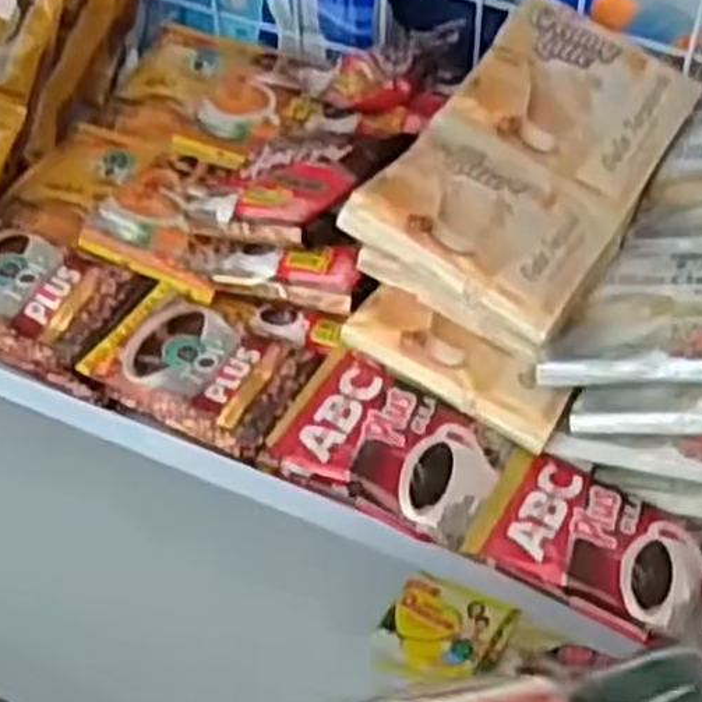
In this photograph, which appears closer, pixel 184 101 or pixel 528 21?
pixel 528 21

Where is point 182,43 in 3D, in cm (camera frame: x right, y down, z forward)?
(-11.2, -20.4, 72.3)

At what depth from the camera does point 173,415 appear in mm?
513

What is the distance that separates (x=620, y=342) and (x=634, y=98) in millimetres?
168

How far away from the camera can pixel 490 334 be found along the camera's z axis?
505mm

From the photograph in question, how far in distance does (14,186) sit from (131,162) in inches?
2.74

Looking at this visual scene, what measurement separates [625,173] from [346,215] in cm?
16.1

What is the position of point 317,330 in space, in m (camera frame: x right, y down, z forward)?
(-0.017, -0.010, 0.541)

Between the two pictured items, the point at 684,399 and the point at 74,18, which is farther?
the point at 74,18

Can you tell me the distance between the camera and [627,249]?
0.548m

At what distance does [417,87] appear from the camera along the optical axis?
61.0 cm

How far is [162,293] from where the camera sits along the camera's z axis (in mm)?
563

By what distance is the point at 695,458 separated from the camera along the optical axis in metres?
0.455

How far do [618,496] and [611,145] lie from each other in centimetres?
19.6

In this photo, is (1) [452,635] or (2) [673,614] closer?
(2) [673,614]

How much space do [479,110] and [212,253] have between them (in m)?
0.162

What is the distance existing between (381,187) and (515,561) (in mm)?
187

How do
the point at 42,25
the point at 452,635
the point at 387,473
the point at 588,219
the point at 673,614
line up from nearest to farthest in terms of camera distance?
the point at 673,614 < the point at 387,473 < the point at 588,219 < the point at 42,25 < the point at 452,635

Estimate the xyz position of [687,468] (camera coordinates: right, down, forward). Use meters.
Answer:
(0.149, 0.052, 0.454)

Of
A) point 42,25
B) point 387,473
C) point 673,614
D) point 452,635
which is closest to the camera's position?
point 673,614

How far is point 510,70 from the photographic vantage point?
569 mm

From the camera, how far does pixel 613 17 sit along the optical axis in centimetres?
71.1

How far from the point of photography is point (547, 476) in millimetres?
483
